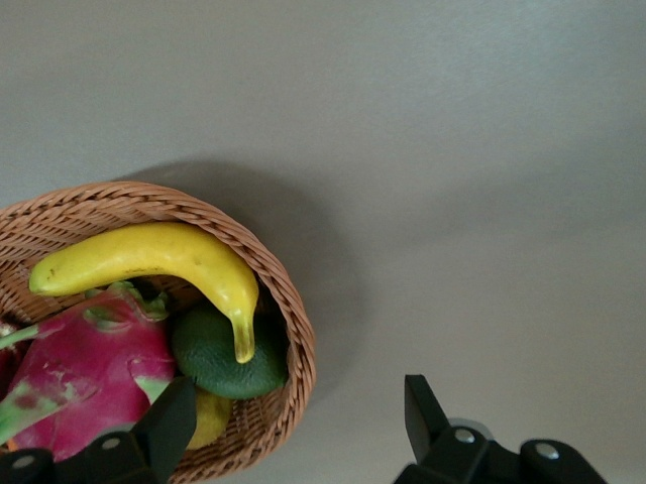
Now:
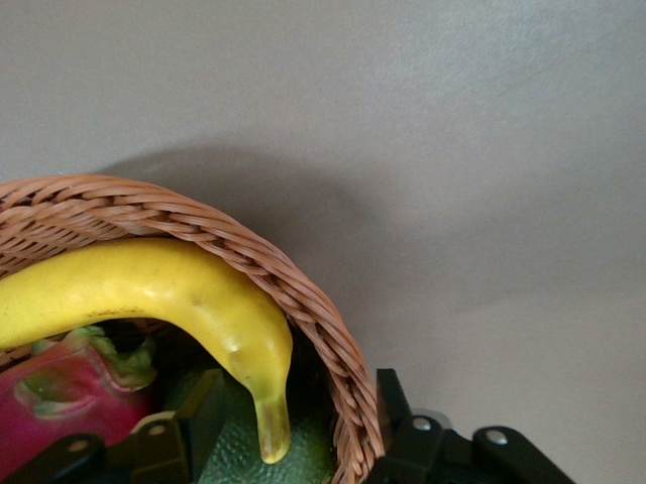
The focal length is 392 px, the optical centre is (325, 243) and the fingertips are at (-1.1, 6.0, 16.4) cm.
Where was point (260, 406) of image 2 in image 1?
[236, 327]
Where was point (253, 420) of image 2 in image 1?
[232, 337]
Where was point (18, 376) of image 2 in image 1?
[83, 308]
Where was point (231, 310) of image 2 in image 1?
[219, 268]
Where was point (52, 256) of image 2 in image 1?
[99, 233]
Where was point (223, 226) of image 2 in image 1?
[215, 215]
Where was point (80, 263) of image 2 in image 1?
[121, 237]
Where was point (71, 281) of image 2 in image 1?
[115, 249]
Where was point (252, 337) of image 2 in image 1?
[232, 285]
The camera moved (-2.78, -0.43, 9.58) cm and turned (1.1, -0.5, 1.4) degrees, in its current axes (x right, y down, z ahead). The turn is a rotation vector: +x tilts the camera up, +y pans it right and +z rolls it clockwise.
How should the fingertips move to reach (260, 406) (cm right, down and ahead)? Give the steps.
Same point in image 1: (236, 327)
Lens distortion: small
Without the rotation = (236, 327) rotated by (-1.1, 0.5, -1.4) degrees = (241, 337)
Parallax in y = 337 − 406 = -69 px
Pixels from centre = 337 − 243 = 94 px
Depth = (focal length × move down − pixels from centre × move ahead) ÷ parallax = (392 × (-0.43) − 94 × 9.58) ÷ (-69) = (-168.56 − 900.52) ÷ (-69) = -1069.08 ÷ (-69) = 15.5 cm
Right of the camera = (x − centre x) × depth ÷ focal length = (260 − 325) × 15.5 ÷ 392 = -2.6 cm
Down from the camera = (y − centre y) × depth ÷ focal length = (406 − 243) × 15.5 ÷ 392 = 6.4 cm
From the fingertips = (right, down, depth) − fingertips = (-2.6, 6.4, 15.5) − (-1.1, 6.0, 16.4) = (-1.5, 0.4, -0.9) cm
Would closing now pinch that exact spot? yes
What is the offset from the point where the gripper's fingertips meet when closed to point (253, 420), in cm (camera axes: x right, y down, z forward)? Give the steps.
Same point in image 1: (232, 337)
Lens distortion: small
Without the rotation = (232, 337) rotated by (-1.1, 0.5, -1.4) degrees = (238, 347)
Parallax in y = 347 − 420 = -73 px
Pixels from centre = 347 − 243 = 104 px
Depth = (focal length × move down − pixels from centre × move ahead) ÷ parallax = (392 × (-0.43) − 104 × 9.58) ÷ (-73) = (-168.56 − 996.32) ÷ (-73) = -1164.88 ÷ (-73) = 16.0 cm
Right of the camera = (x − centre x) × depth ÷ focal length = (253 − 325) × 16.0 ÷ 392 = -2.9 cm
Down from the camera = (y − centre y) × depth ÷ focal length = (420 − 243) × 16.0 ÷ 392 = 7.2 cm
From the fingertips = (right, down, depth) − fingertips = (-2.9, 7.2, 16.0) − (-1.1, 6.0, 16.4) = (-1.8, 1.2, -0.4) cm
Would closing now pinch that exact spot? maybe
